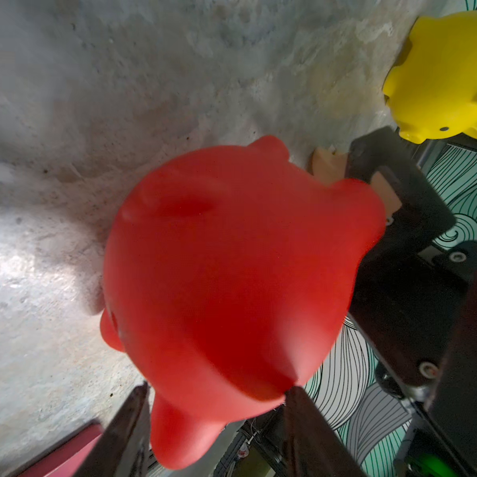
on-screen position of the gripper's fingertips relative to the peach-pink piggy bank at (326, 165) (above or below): Below
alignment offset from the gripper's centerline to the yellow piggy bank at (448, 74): Right by 23.3 cm, then up by 10.9 cm
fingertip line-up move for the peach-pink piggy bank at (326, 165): Right by 10.6 cm, then up by 3.6 cm
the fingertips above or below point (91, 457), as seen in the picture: Above
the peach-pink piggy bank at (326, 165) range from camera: 25.0 cm
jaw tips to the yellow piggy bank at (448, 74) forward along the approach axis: 24.3 cm
